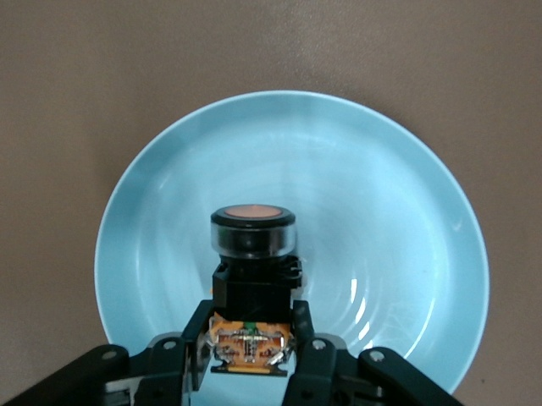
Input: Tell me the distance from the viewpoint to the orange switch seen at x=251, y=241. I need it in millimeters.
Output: approximately 127mm
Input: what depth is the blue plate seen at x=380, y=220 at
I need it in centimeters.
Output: approximately 15.9cm
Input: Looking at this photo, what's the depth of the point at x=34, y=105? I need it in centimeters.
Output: approximately 17.3cm
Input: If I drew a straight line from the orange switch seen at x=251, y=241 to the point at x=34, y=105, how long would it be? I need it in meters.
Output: approximately 0.145m
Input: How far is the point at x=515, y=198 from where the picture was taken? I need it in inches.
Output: approximately 6.2in
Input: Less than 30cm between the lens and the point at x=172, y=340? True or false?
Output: true
